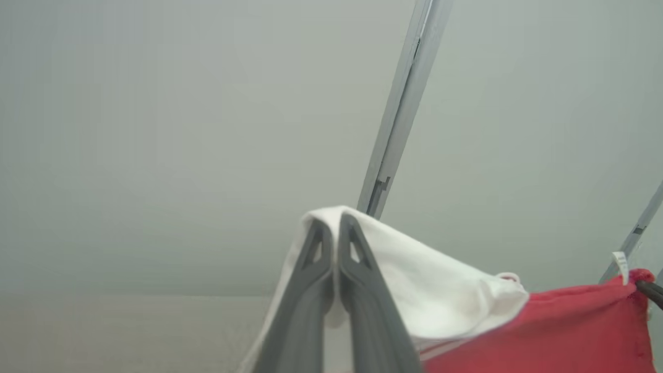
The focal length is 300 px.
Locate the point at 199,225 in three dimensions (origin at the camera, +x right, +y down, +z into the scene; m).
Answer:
(-0.266, 0.079, 0.613)

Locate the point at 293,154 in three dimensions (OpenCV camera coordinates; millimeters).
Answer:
(-77, -64, 624)

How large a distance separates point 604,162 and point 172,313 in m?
1.095

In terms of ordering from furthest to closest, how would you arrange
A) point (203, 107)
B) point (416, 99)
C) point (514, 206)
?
point (514, 206) > point (416, 99) > point (203, 107)

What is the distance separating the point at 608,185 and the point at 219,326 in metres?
1.080

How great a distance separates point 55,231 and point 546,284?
4.389ft

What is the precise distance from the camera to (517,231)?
2.859 feet

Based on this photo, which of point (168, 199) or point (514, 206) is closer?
point (168, 199)

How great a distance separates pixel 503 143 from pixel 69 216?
946 millimetres

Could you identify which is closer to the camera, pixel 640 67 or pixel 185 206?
pixel 185 206

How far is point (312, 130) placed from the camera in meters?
0.621

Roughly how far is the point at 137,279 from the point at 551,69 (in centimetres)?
104.7

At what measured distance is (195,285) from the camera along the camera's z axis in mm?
648

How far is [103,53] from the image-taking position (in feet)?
1.598

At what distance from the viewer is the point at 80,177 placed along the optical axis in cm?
53.0

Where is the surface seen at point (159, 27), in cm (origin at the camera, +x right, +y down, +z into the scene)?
(-27.7, -25.6, 49.7)

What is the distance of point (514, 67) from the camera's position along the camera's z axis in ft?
2.261

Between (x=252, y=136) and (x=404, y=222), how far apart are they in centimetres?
41.9

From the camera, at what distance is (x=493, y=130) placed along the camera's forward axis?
734 mm

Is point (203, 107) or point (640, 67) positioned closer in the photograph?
point (203, 107)

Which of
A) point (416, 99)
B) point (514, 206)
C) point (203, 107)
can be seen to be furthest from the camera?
point (514, 206)

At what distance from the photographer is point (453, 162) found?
735mm

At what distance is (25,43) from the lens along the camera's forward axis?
17.86 inches
